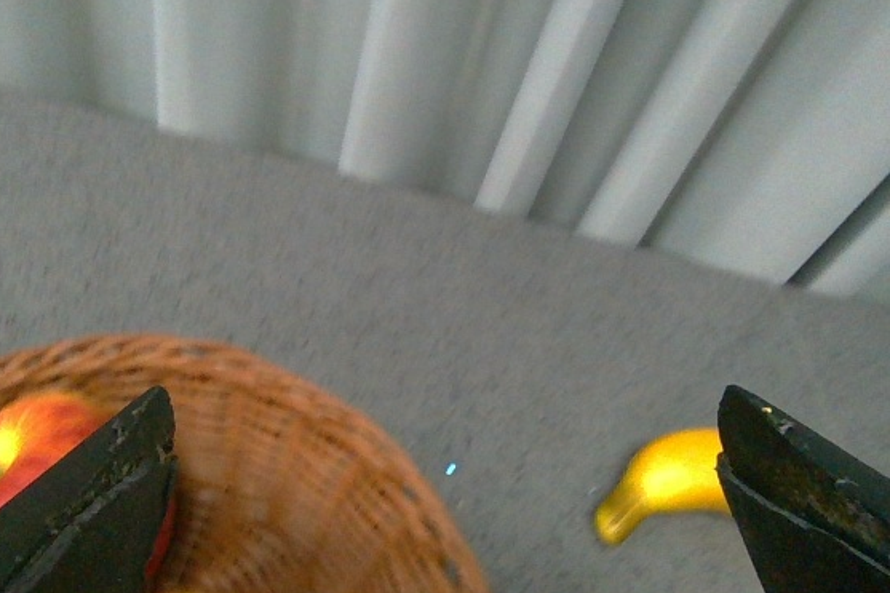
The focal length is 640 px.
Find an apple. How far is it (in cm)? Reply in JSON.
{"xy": [18, 443], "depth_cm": 19.1}
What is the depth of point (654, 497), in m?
0.29
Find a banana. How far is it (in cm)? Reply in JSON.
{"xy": [663, 493], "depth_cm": 29.6}
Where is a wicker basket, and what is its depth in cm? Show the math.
Pixel: (309, 517)
Opposite edges: (178, 585), (198, 342)
Size in pixels = sqrt((198 - 178)^2 + (585 - 342)^2) = 244 px
Actual size: about 9.2 cm
Depth = focal length * actual size / size in pixels = 640 * 9.2 / 244 = 24.1 cm
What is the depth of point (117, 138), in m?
0.44
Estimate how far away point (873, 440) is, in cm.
38.0
